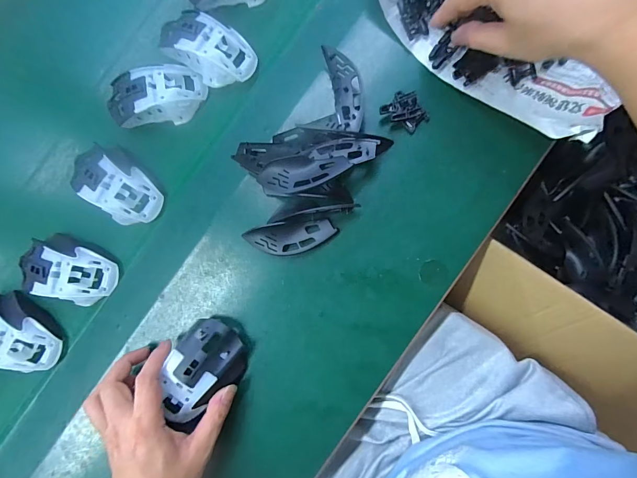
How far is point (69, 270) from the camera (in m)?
0.367
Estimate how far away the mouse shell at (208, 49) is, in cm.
38.6
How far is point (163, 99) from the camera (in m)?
0.377
